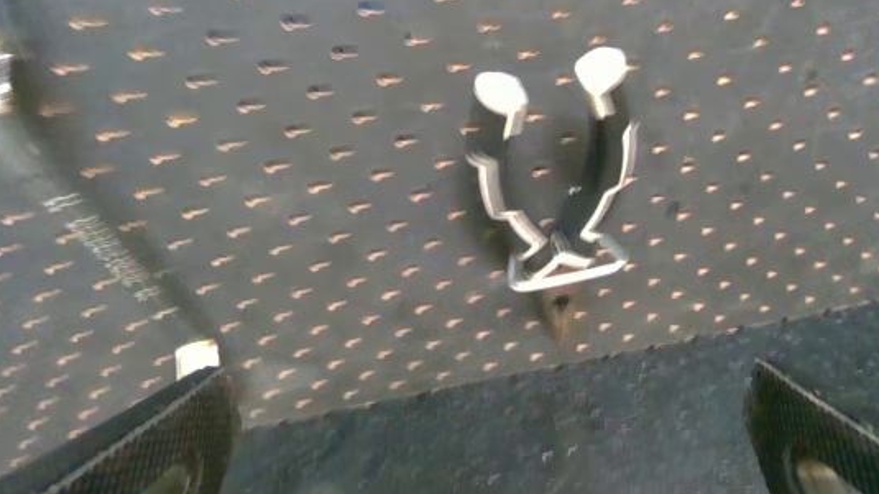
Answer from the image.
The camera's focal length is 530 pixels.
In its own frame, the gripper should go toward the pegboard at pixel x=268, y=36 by 8 centimetres left and 4 centimetres up.
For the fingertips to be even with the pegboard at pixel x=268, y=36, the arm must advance 11 centimetres.
